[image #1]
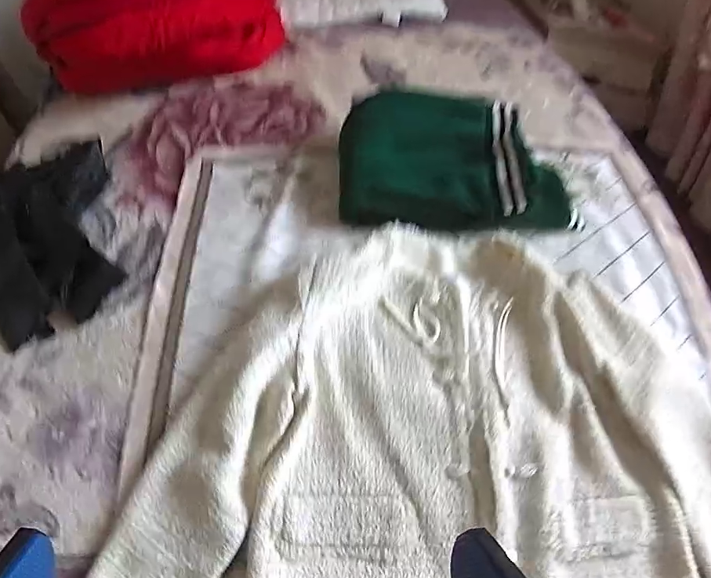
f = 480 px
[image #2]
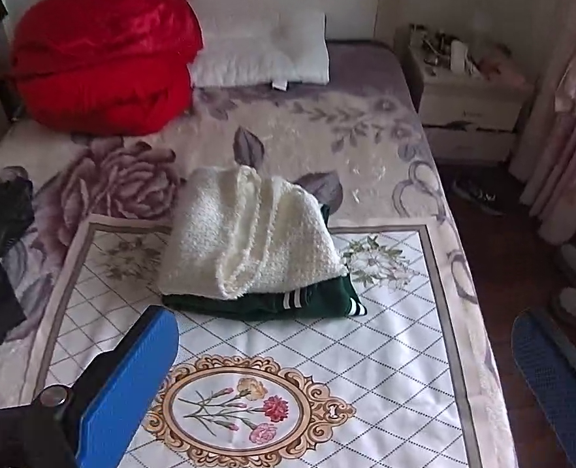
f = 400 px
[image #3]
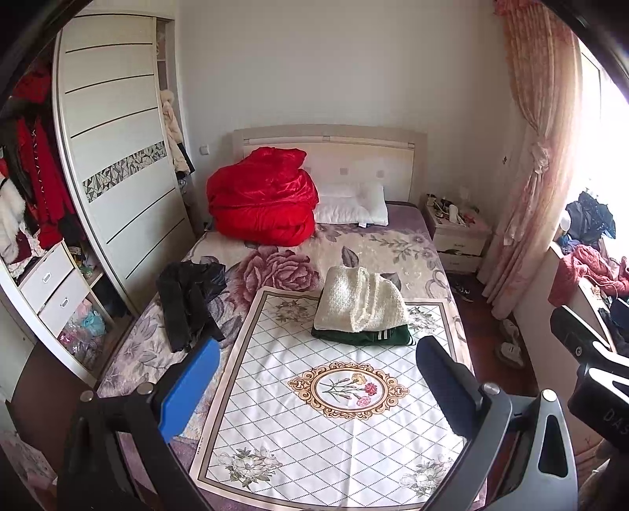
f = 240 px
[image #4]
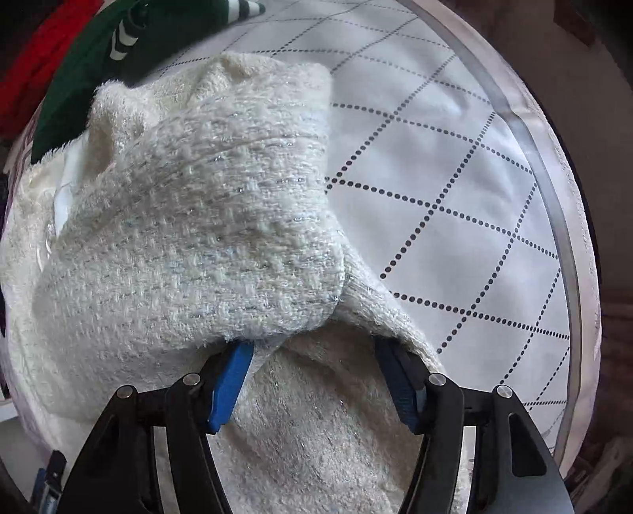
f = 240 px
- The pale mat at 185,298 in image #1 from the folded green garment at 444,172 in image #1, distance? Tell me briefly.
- It comes to 414 mm.
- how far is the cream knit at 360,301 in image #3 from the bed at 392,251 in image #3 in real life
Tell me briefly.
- 536 mm or so.
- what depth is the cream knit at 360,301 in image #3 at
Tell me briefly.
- That's 788 mm.
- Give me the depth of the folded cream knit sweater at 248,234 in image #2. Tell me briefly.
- Close to 674 mm.
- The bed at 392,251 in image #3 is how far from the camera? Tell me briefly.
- Around 1213 mm.
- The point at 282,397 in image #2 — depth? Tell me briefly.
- Approximately 607 mm.
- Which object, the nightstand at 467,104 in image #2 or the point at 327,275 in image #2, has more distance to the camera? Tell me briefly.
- The farther one is the nightstand at 467,104 in image #2.
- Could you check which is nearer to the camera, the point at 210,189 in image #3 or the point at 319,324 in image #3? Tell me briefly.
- Should be the point at 319,324 in image #3.
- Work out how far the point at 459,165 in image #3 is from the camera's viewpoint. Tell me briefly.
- 1430 mm.
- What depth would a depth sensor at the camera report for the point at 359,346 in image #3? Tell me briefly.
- Its depth is about 791 mm.
